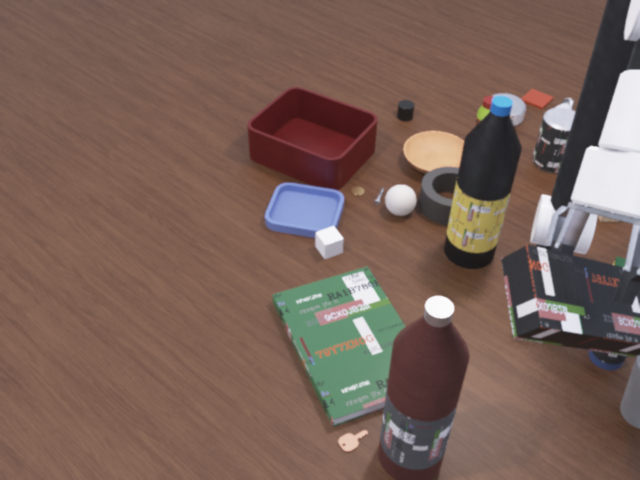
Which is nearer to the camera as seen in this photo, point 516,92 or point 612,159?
point 612,159

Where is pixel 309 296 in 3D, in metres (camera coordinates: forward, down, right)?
(1.170, 0.091, -0.017)

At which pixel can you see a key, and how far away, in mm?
(350, 441), 1002 mm

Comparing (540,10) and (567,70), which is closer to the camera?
(567,70)

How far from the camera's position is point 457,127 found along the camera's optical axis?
5.059 ft

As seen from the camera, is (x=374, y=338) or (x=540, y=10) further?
(x=540, y=10)

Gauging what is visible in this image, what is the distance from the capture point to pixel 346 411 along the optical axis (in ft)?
3.338

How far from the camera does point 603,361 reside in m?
1.088

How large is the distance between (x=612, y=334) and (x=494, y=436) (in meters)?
0.349

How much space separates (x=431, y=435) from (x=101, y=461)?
447 millimetres

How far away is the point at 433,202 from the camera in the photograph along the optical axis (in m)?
1.302

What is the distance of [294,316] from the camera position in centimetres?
113.9

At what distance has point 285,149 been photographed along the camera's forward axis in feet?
4.515

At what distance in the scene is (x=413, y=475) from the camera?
944 millimetres

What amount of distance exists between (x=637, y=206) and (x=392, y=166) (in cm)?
78.1

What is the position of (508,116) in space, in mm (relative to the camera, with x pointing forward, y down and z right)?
(1064, -182, 277)

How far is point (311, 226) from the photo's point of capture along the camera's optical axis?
1.311 meters

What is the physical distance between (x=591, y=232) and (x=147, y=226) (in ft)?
2.471

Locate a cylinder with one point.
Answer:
(405, 110)
